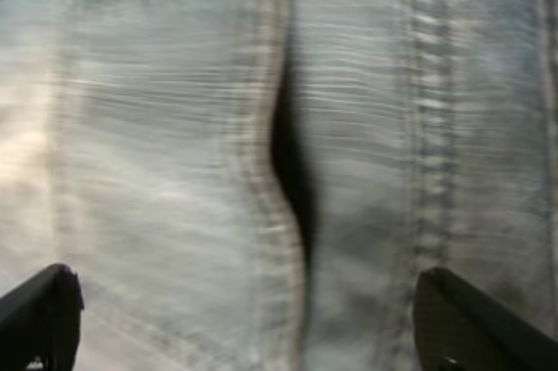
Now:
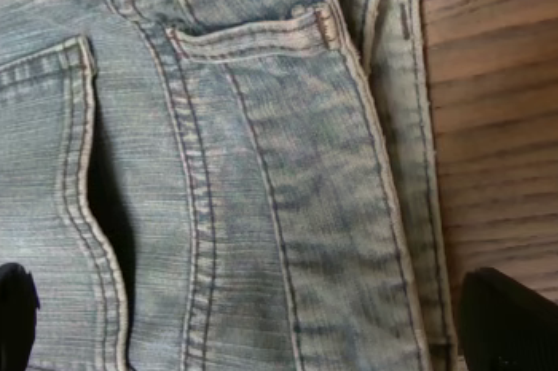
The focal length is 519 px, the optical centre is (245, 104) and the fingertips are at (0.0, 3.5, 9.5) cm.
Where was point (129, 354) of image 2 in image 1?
[305, 353]
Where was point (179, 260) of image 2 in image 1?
[382, 250]
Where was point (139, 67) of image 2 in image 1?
out of view
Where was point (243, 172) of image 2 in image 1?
[511, 143]
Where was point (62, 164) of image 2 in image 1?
[231, 98]
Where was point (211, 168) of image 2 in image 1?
[459, 130]
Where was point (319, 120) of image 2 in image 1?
out of view
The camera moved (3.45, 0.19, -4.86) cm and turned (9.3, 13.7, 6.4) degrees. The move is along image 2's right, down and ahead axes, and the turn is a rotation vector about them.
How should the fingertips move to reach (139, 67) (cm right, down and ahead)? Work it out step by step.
Same point in image 1: out of view, so can't triangulate
Depth by eye ~ 17.7 cm
Right of the camera = (x - centre x) * depth / focal length = (139 - 245) * 17.7 / 519 = -3.6 cm
Down from the camera = (y - centre y) * depth / focal length = (67 - 104) * 17.7 / 519 = -1.3 cm
From the fingertips = (right, down, depth) - fingertips = (-3.6, -1.3, 17.7) - (0.0, 3.5, 9.5) = (-3.6, -4.8, 8.2) cm
Is that point where the fingertips would close? no
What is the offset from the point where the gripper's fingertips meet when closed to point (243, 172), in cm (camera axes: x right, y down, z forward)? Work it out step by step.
Same point in image 1: (511, 143)
Lens distortion: small
Corrected for the turn = (511, 143) rotated by (-9.3, -13.7, -6.4) degrees = (380, 201)
Disparity in x = 380 - 243 = 137 px
Pixels from centre = 380 - 245 = 135 px
Depth = (focal length * move right - pixels from centre * move ahead) / disparity = (519 * 3.45 - 135 * (-4.86)) / 137 = (1790.55 - (-656.1)) / 137 = 2446.65 / 137 = 17.9 cm
Right of the camera = (x - centre x) * depth / focal length = (243 - 245) * 17.9 / 519 = -0.1 cm
Down from the camera = (y - centre y) * depth / focal length = (172 - 104) * 17.9 / 519 = 2.3 cm
From the fingertips = (right, down, depth) - fingertips = (-0.1, 2.3, 17.9) - (0.0, 3.5, 9.5) = (-0.1, -1.2, 8.4) cm
Is that point where the fingertips would close? no
